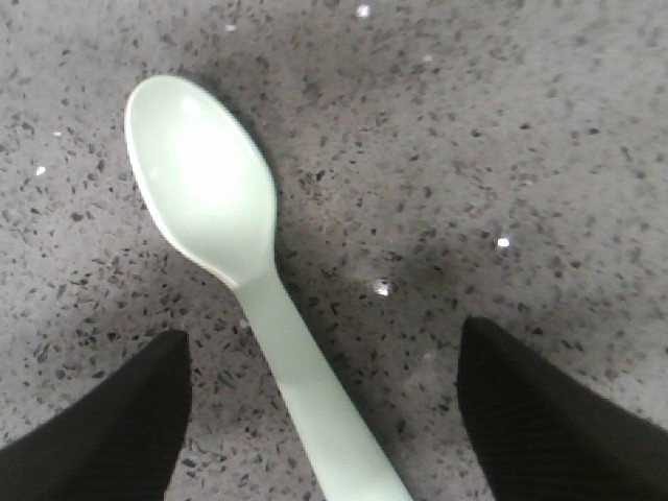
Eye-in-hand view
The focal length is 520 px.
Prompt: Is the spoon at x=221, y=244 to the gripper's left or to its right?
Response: left

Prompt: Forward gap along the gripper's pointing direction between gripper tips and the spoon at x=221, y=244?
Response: around 26 millimeters

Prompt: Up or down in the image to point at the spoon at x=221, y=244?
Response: up

